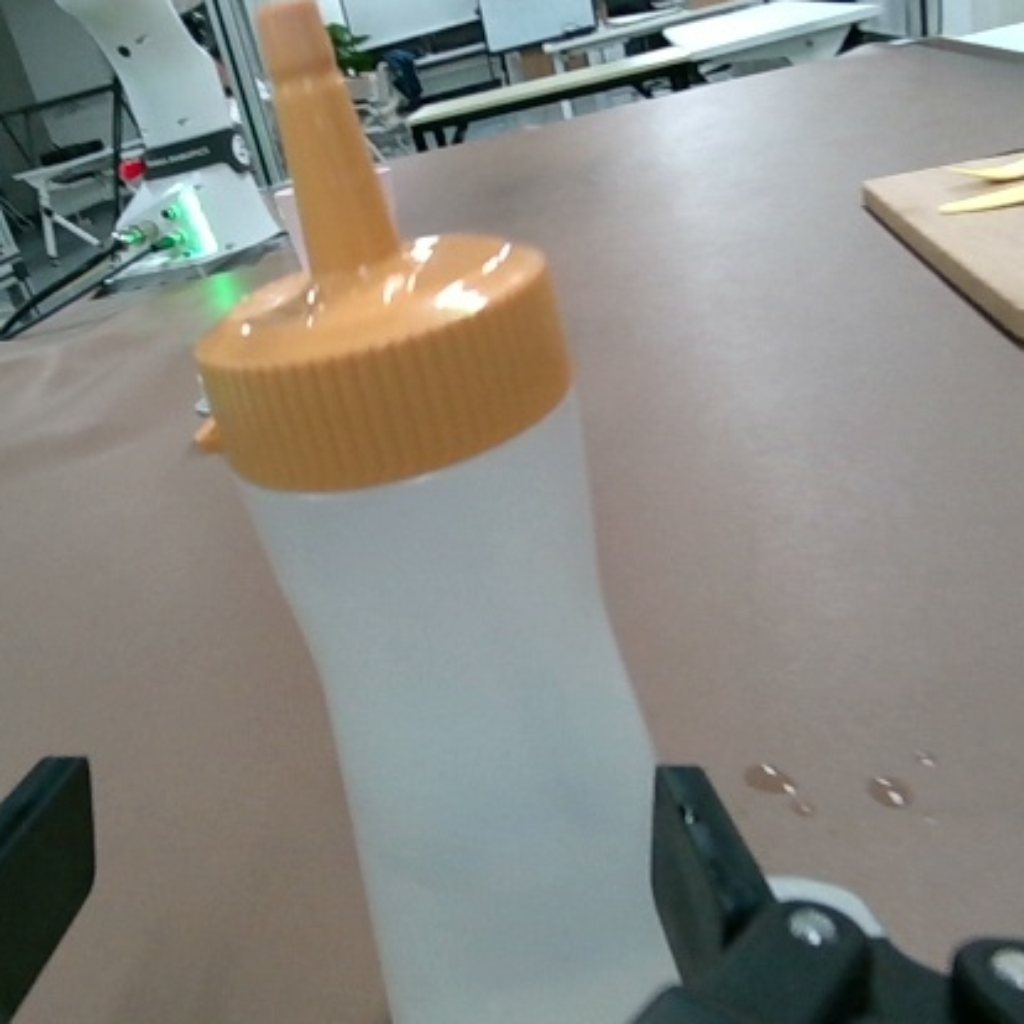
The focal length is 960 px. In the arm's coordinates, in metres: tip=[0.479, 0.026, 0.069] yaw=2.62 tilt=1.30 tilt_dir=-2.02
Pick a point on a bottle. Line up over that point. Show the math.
Bottle: at (392, 394)
Spot straight below the gripper: (380, 782)
Gap right in the picture ~ 0.023 m
Gap up in the picture ~ -0.018 m (measured parallel to the ground, though from here the point appears above the landing spot)
Picture right, in the arm's axes = (cos(yaw), sin(yaw)) = (cos(2.62), sin(2.62)) = (-0.867, 0.498)
Picture up, in the arm's axes = (-sin(yaw), cos(yaw)) = (-0.498, -0.867)
Move = gap right * picture right + gap up * picture up = 0.023 * (-0.867, 0.498) + (-0.018) * (-0.498, -0.867) = (-0.011, 0.027) m
Goal = tip + move = (0.479, 0.026) + (-0.011, 0.027) = (0.468, 0.053) m
Distance to move = sqrt((-0.011)**2 + 0.027**2) = 0.029 m
Lined up to begin with (within 0.02 m)? 0.029 >= 0.02, so no
